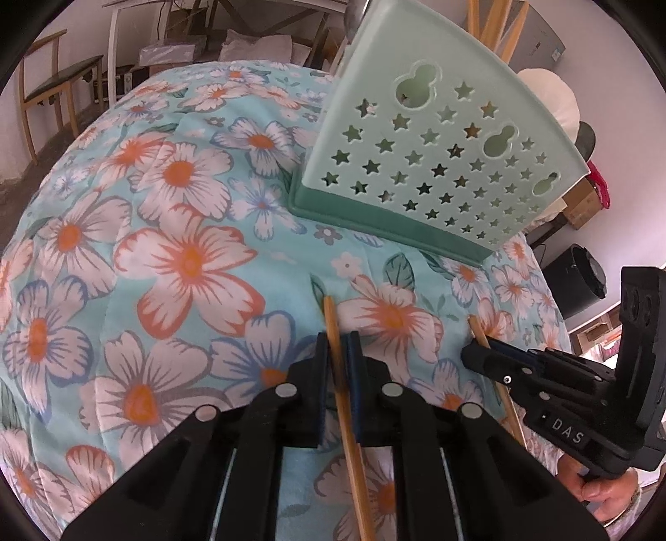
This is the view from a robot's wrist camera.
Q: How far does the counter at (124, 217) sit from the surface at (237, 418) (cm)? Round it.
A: 11 cm
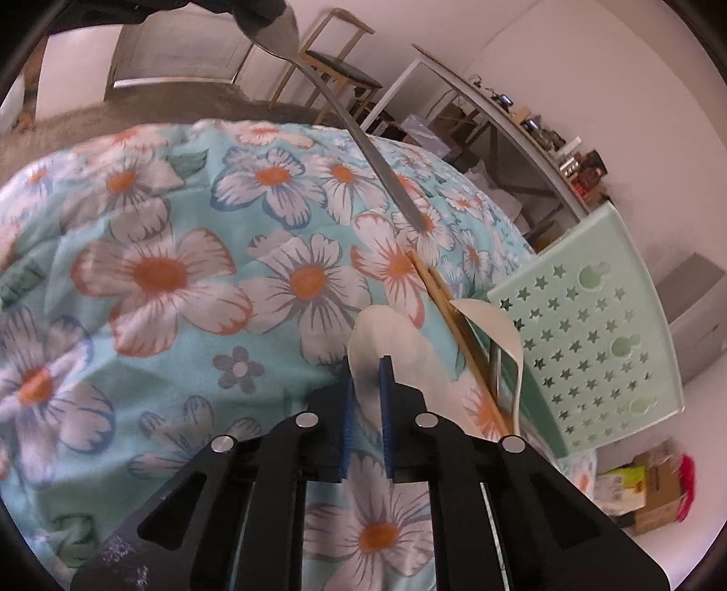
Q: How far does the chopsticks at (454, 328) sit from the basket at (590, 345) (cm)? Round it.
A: 10 cm
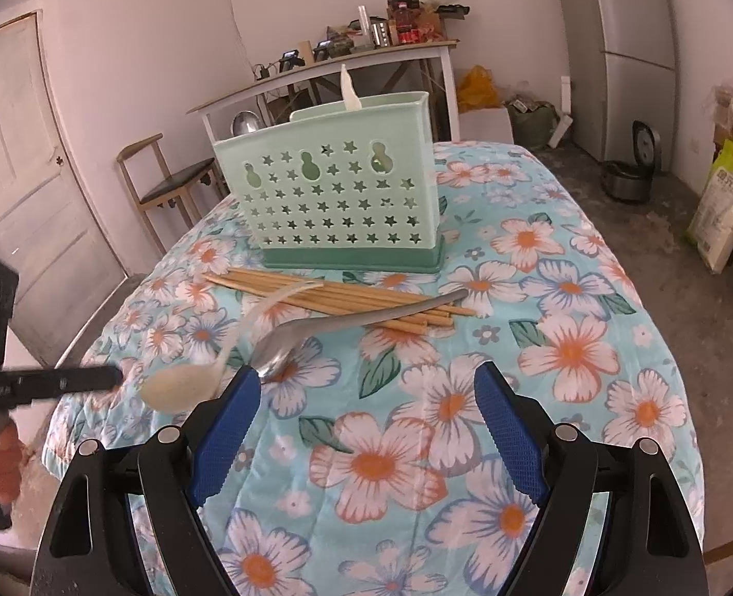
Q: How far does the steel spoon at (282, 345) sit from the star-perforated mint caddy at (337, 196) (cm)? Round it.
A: 12 cm
